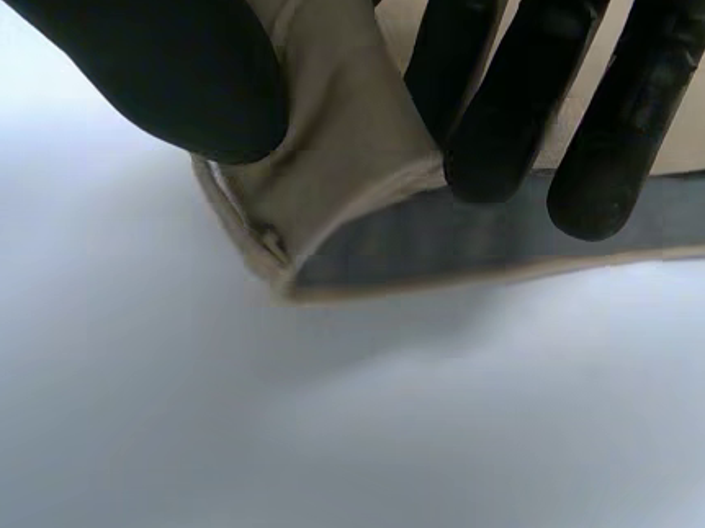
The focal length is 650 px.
the surface at [28, 514] depth: 174 mm
3D dist the surface at [568, 286] to the surface at [40, 396]: 157 mm
the surface at [357, 295] camera distance: 194 mm
measured distance the surface at [188, 407] to the surface at [357, 295]: 56 mm
